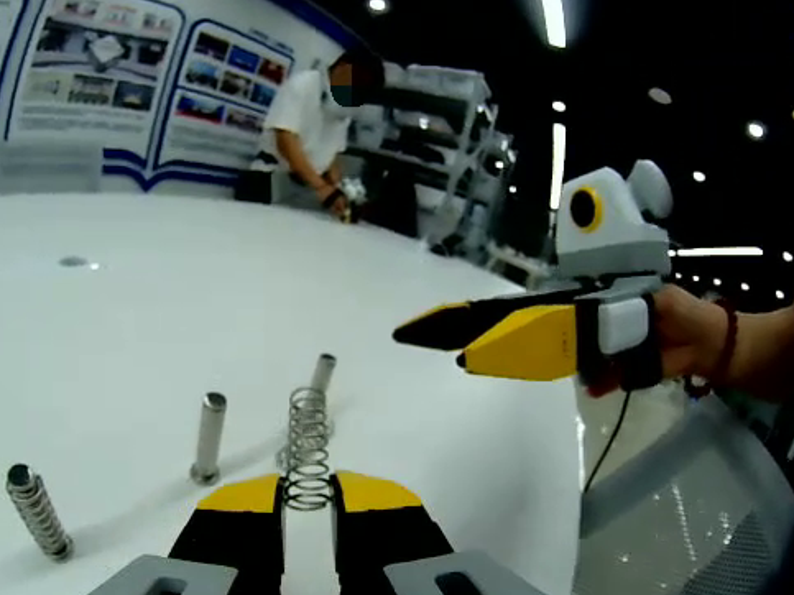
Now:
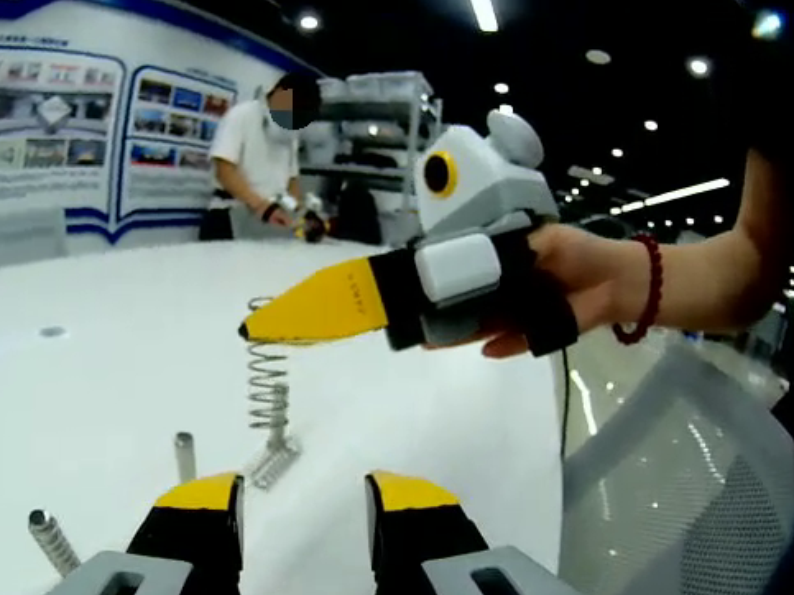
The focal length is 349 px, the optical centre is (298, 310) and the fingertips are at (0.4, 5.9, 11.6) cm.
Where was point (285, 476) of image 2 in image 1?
[314, 461]
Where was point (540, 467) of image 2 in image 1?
[562, 494]
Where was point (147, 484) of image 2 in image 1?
[157, 448]
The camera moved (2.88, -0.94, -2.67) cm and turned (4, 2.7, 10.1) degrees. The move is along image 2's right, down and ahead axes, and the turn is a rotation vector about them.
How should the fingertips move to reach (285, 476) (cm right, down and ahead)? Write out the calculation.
In image 1: (314, 461)
Lens distortion: too large to triangulate
Depth ≈ 23.5 cm
Right of the camera ≈ -1.0 cm
Down from the camera ≈ 12.2 cm
Offset = (right, down, depth) - fingertips = (-1.0, 12.2, 23.5) - (0.4, 5.9, 11.6) = (-1.4, 6.3, 11.9) cm
Between the fingers? no
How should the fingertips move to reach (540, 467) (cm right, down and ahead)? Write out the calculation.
In image 1: (562, 494)
Lens distortion: too large to triangulate
Depth ≈ 23.9 cm
Right of the camera ≈ 22.1 cm
Down from the camera ≈ 14.4 cm
Offset = (right, down, depth) - fingertips = (22.1, 14.4, 23.9) - (0.4, 5.9, 11.6) = (21.7, 8.5, 12.3) cm
Between the fingers? no
